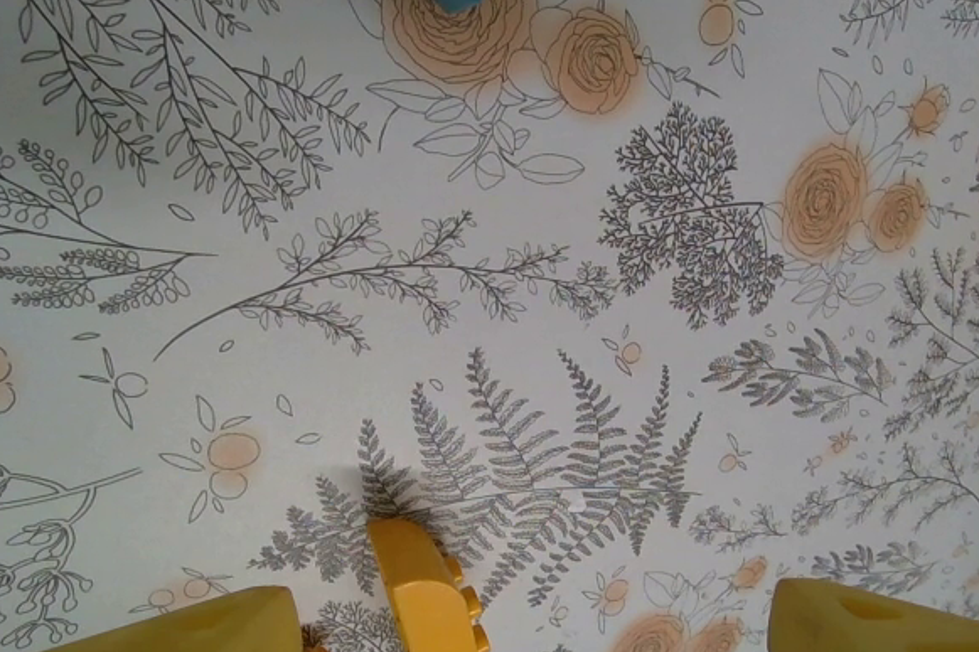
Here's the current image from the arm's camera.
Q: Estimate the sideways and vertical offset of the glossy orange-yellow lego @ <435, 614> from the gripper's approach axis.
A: Move 26mm to the left and 69mm down.
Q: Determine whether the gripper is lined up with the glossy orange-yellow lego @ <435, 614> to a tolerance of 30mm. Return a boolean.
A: False
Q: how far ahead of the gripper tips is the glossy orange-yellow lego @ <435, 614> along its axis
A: Roughly 66mm ahead of the tips.
